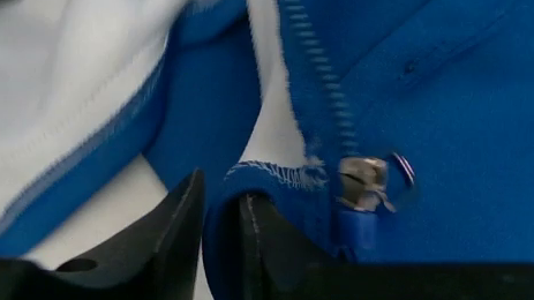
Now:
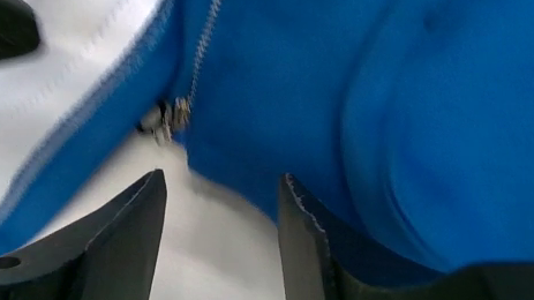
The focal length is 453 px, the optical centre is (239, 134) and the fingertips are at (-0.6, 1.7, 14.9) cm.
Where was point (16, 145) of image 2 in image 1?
[14, 180]
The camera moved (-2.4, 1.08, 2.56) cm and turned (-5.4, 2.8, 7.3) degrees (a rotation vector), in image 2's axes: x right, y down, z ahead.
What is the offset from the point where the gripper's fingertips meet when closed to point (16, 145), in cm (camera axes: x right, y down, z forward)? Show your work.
Same point in image 1: (14, 180)
Lens distortion: small
Without the rotation = (14, 180) rotated by (5.4, -2.8, -7.3) degrees = (-7, 168)
Parallax in x = -7 − 16 = -23 px
Pixels from centre = -7 − 239 = -246 px
Depth = (focal length × move right − pixels from centre × move ahead) / parallax = (453 × (-2.4) − (-246) × 2.56) / (-23) = (-1087.2 − (-629.76)) / (-23) = -457.44 / (-23) = 19.9 cm
Right of the camera = (x − centre x) × depth / focal length = (16 − 239) × 19.9 / 453 = -9.8 cm
Down from the camera = (y − centre y) × depth / focal length = (145 − 134) × 19.9 / 453 = 0.5 cm
From the fingertips = (right, down, depth) − fingertips = (-9.8, 0.5, 19.9) − (-0.6, 1.7, 14.9) = (-9.2, -1.2, 5.0) cm
Between the fingers? no
